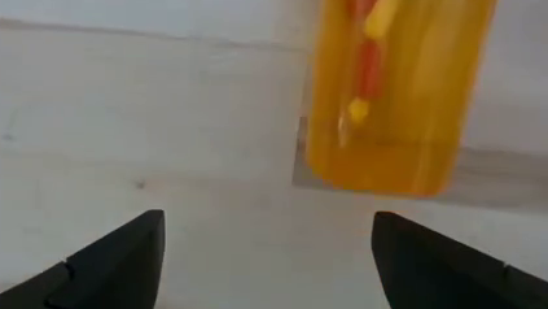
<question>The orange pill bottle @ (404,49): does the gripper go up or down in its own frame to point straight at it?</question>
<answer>Move up.</answer>
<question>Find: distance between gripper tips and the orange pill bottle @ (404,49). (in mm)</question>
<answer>I estimate 66 millimetres.</answer>
